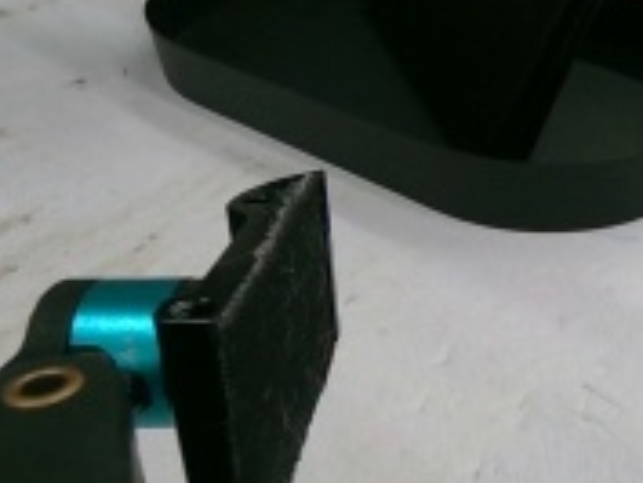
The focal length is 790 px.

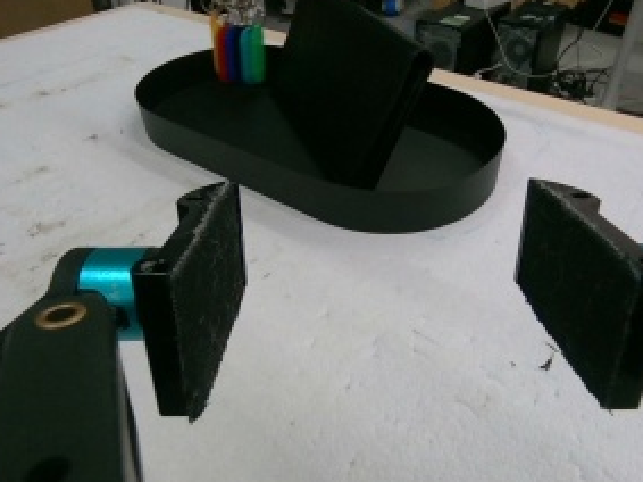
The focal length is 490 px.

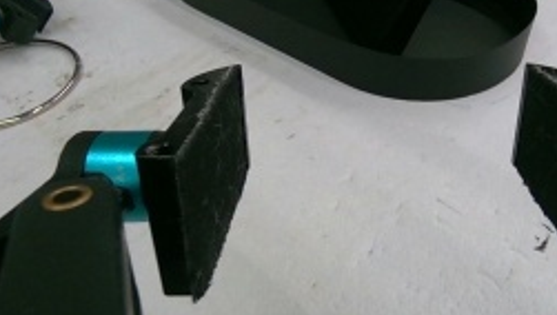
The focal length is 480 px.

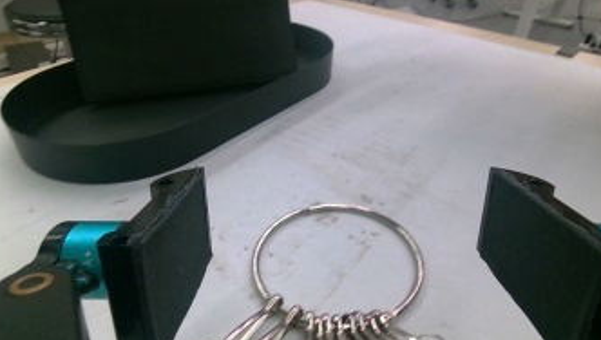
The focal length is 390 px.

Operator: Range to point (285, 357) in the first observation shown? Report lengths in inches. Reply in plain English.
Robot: From the look of it, point (285, 357) in the first observation shown is 3.7 inches from the camera.
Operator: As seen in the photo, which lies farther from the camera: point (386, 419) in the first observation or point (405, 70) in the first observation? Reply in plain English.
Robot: Of point (386, 419) in the first observation and point (405, 70) in the first observation, the more distant from the viewpoint is point (405, 70) in the first observation.
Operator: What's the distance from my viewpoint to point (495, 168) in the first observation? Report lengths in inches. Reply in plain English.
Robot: The camera's distance to point (495, 168) in the first observation comes out to 10.4 inches.
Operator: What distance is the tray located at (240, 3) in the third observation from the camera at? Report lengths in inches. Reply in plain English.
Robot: The estimated depth of the tray located at (240, 3) in the third observation from the camera is 12.3 inches.
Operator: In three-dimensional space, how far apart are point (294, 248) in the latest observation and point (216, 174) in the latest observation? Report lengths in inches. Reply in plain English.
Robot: Taking depth into account, point (294, 248) in the latest observation and point (216, 174) in the latest observation are 3.3 inches apart.
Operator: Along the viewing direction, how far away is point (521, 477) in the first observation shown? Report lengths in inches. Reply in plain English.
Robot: Point (521, 477) in the first observation shown sits 7.8 inches from the camera.
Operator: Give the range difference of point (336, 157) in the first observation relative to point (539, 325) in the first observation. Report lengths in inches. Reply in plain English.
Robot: Along the viewing axis, point (336, 157) in the first observation lies beyond point (539, 325) in the first observation by 3.3 inches.
